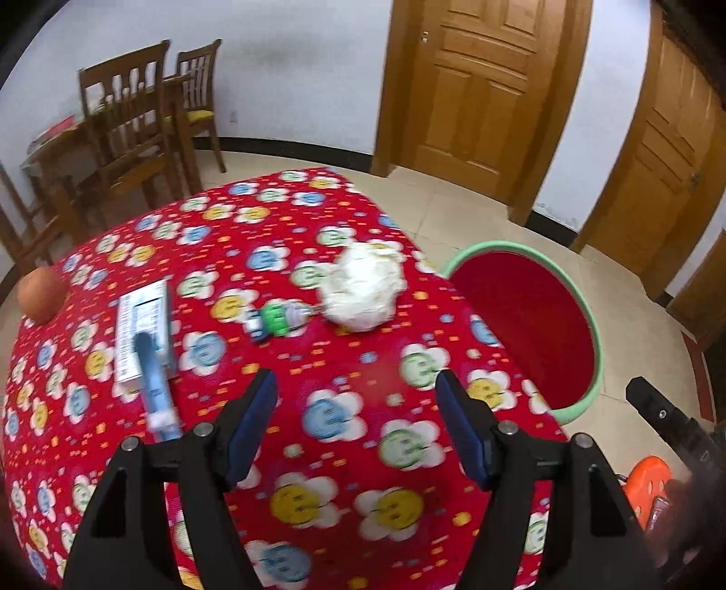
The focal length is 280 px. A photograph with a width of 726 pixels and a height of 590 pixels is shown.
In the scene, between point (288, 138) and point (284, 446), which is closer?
point (284, 446)

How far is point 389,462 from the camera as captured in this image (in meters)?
0.148

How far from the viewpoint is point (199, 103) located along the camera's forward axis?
1164 mm

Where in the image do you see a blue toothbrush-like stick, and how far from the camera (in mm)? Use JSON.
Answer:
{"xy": [154, 385], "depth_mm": 139}

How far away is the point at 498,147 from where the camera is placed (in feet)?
4.395

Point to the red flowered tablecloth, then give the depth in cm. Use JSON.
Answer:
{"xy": [344, 385], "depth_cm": 17.9}

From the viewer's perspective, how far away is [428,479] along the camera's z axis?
0.141m

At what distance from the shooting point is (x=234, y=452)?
0.067 m

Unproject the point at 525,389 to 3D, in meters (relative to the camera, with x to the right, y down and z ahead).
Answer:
(0.128, 0.069, 0.182)

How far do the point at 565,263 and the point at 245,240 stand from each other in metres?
1.614

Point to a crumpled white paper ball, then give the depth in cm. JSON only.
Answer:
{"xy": [365, 285], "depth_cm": 18.4}

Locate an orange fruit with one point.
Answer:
(41, 293)

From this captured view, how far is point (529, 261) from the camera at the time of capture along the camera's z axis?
338 mm

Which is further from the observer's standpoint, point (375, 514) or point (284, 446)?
point (284, 446)

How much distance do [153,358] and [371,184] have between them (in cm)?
156.6

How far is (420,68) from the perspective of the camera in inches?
46.08

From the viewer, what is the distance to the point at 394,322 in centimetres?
21.6

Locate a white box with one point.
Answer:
(129,338)

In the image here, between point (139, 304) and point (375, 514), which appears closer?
point (375, 514)

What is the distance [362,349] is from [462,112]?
1.680 m

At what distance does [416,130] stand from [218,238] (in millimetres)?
1646

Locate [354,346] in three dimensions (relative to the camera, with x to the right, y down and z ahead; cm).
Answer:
(-0.4, 3.3, 20.0)
